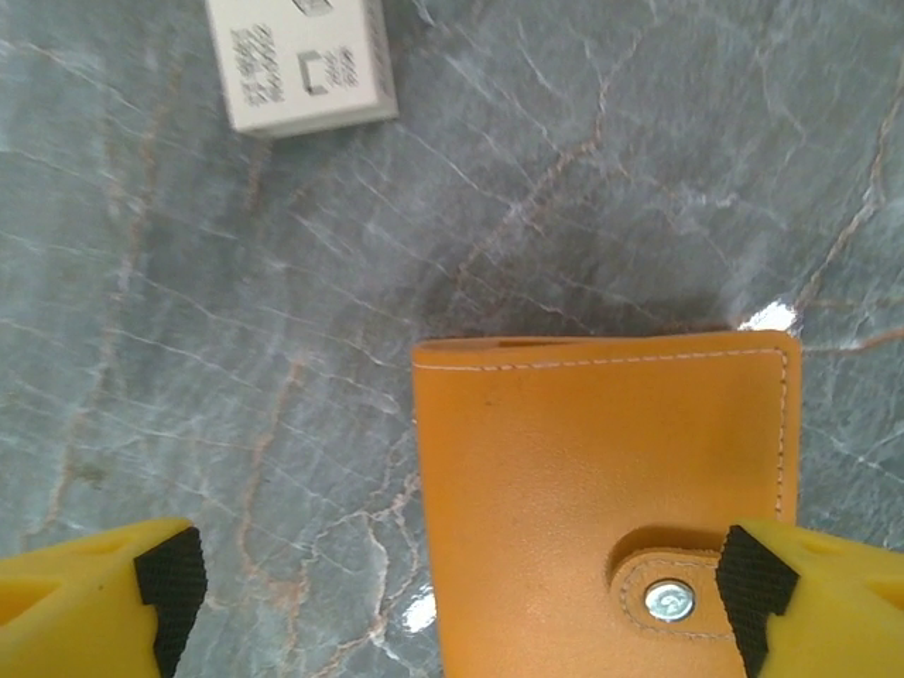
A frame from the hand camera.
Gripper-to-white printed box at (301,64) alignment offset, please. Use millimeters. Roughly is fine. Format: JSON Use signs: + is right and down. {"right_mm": -30, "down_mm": -73}
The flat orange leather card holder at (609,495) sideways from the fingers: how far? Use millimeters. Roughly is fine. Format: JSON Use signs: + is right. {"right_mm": 29}
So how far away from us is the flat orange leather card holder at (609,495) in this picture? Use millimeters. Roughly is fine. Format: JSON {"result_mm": 105}
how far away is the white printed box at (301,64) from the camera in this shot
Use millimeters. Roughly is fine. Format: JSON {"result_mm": 103}
